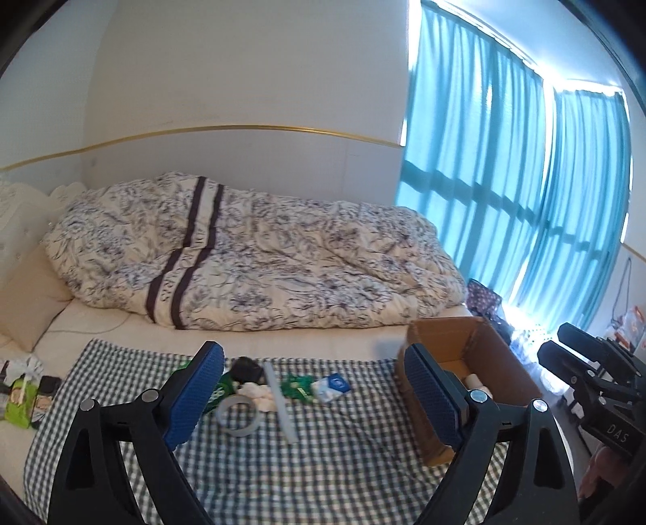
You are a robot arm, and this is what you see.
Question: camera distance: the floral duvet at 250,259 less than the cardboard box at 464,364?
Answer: No.

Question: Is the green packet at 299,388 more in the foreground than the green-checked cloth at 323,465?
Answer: No.

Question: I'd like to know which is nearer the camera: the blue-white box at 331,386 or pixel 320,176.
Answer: The blue-white box at 331,386.

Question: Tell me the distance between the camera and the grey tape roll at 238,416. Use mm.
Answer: Approximately 416 mm.

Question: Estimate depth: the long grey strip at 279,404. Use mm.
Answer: Approximately 434 mm.

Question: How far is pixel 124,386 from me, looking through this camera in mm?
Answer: Approximately 399 mm.

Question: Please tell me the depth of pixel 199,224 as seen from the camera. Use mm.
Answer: Approximately 856 mm.

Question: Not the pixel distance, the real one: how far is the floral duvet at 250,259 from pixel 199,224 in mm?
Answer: Approximately 247 mm.

